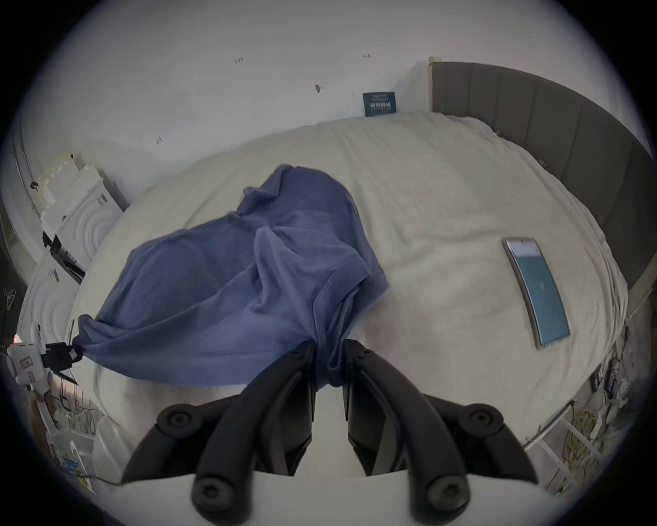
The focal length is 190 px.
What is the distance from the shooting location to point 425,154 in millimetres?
366

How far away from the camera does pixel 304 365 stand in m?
0.078

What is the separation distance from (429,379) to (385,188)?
0.287m

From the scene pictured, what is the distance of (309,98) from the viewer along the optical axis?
0.746 m

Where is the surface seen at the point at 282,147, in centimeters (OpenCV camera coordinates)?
(-15.4, -38.3, 56.1)

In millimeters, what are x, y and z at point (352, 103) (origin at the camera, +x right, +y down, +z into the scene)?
(127, -830, 783)

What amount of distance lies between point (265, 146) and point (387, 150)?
0.480m

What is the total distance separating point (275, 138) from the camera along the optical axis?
69.1 cm

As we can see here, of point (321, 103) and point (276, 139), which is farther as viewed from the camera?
point (321, 103)

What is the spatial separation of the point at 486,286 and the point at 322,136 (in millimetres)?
627

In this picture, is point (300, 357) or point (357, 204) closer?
point (300, 357)

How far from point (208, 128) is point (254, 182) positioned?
0.806 m

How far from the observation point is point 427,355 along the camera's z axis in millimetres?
153

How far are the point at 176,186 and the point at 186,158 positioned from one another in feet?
1.404

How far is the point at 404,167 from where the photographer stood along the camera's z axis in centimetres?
34.0

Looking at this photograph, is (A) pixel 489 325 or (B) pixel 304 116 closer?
(A) pixel 489 325

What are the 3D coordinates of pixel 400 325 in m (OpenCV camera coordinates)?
(0.071, 0.061, 0.176)

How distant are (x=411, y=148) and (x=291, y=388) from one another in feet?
1.675

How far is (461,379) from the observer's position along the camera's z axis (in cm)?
13.2

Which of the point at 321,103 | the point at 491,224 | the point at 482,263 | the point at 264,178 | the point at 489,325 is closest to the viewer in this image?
the point at 489,325

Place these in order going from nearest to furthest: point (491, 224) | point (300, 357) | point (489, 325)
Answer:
point (300, 357) < point (489, 325) < point (491, 224)

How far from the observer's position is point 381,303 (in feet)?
0.632

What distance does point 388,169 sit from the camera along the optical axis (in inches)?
13.50
